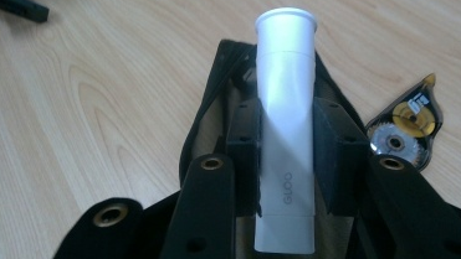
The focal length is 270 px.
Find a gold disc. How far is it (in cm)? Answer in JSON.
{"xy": [415, 124], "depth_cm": 20.4}
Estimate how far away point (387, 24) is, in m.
0.272
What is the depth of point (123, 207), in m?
0.061
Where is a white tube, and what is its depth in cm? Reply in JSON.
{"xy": [286, 25], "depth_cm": 11.0}
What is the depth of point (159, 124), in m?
0.234
